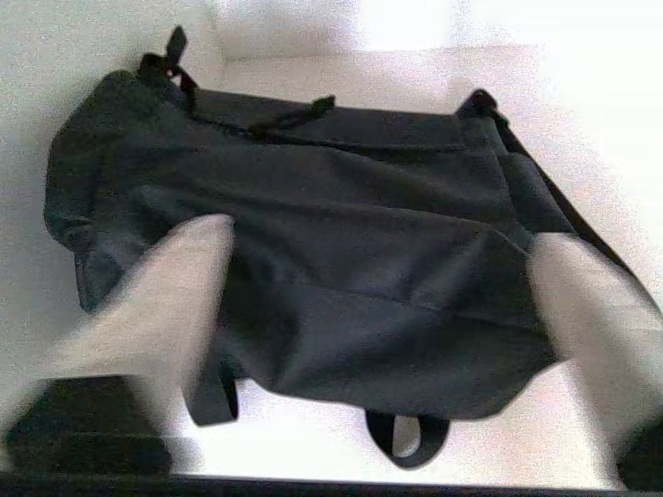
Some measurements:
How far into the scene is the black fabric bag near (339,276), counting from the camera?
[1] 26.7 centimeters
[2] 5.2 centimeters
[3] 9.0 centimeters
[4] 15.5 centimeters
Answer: 1
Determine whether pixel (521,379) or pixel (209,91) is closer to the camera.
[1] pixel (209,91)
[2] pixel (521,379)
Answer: 2
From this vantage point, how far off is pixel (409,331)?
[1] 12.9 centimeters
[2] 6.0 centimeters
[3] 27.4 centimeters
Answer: 3
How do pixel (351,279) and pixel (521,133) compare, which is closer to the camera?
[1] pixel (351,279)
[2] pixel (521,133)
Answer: 1
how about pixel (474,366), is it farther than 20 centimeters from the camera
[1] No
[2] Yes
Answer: 2
